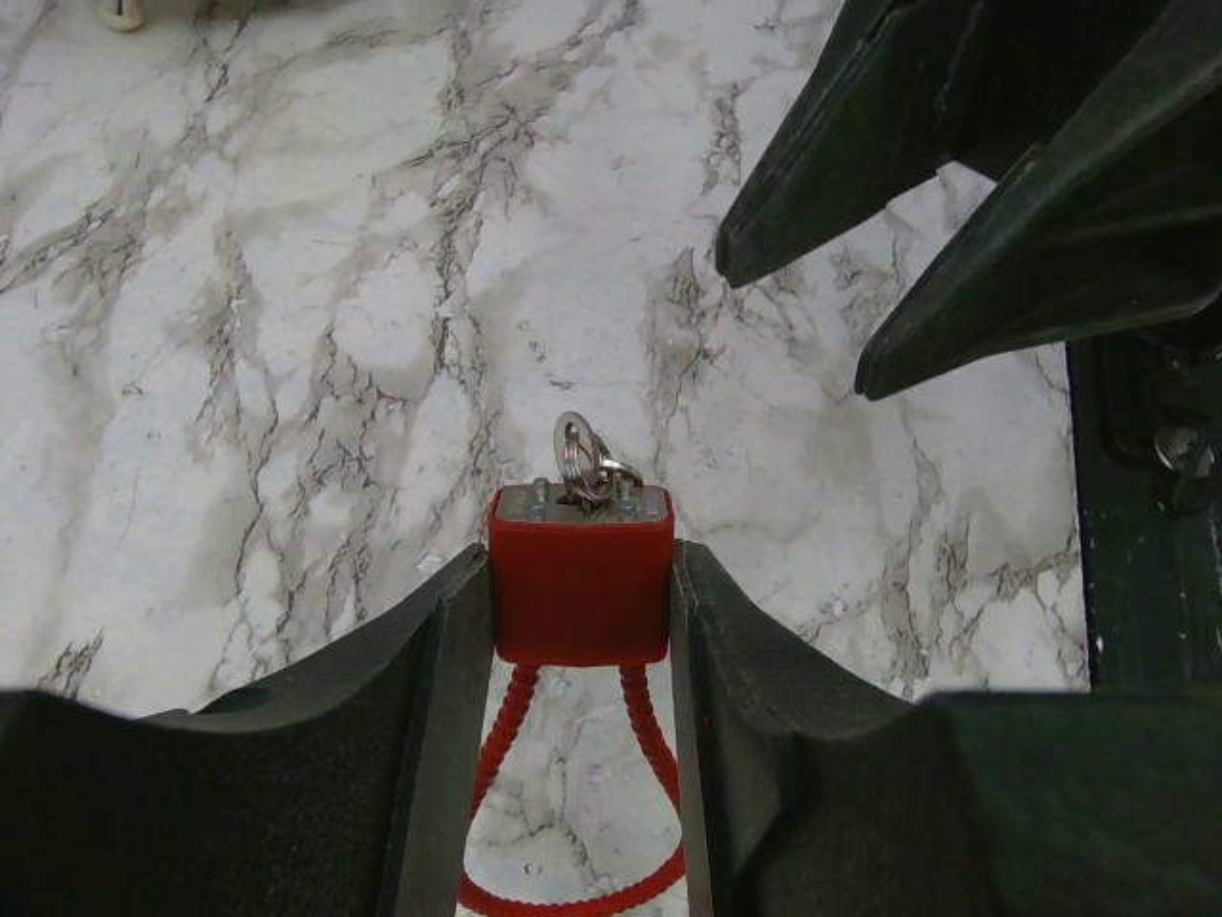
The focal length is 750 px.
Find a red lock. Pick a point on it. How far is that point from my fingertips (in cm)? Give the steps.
Where the fingertips would meet: at (581, 562), depth ≈ 14.9 cm
Red lock: at (579, 574), depth ≈ 13.2 cm
Ahead = object depth - fingertip depth = 13.2 - 14.9 = -1.7 cm
Right of the fingertips ≈ 0.0 cm
Down from the fingertips ≈ 0.0 cm
Straight-line distance = sqrt(ahead^2 + right^2 + down^2) = sqrt((-1.7)^2 + 0.0^2 + 0.0^2) = 1.7 cm
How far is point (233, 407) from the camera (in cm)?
30.8
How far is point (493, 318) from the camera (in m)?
0.35
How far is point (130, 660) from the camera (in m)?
0.26
